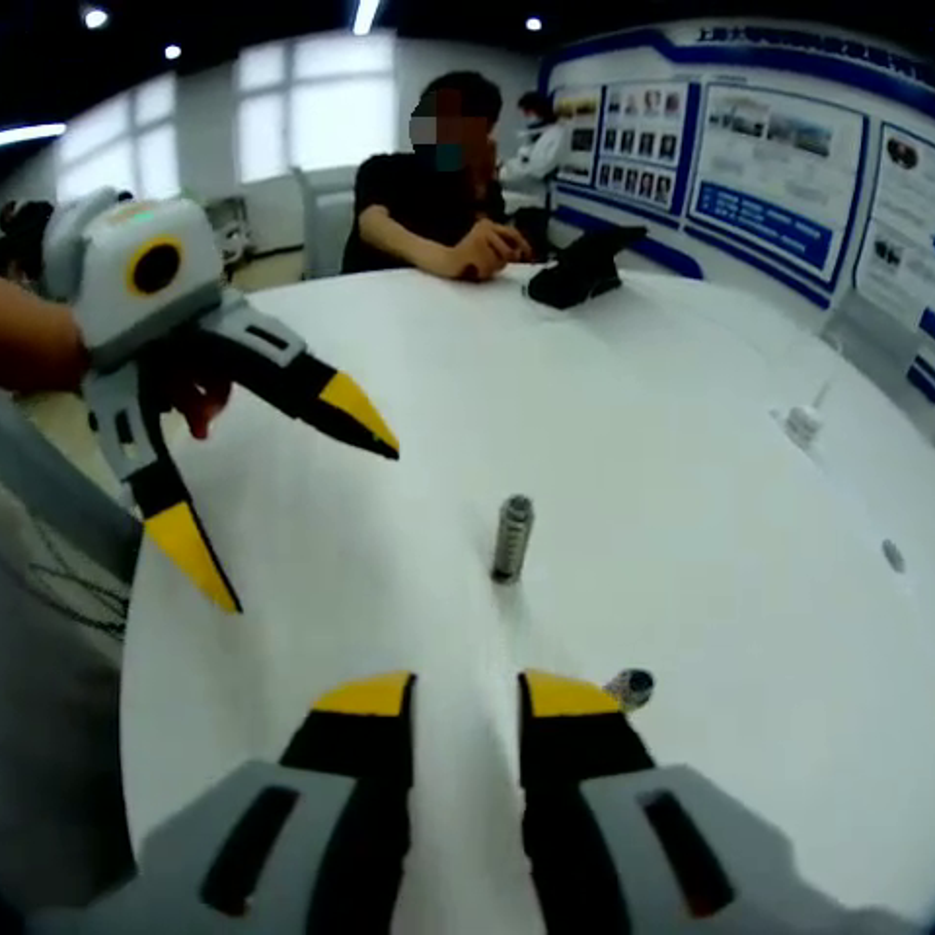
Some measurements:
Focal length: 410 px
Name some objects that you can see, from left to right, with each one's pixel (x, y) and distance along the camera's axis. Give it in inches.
gray mesh chair: [326, 195]; 36.0 in
silver metal cylinder: [517, 513]; 6.8 in
silver metal cylinder: [632, 688]; 4.6 in
small white plastic object: [801, 423]; 12.1 in

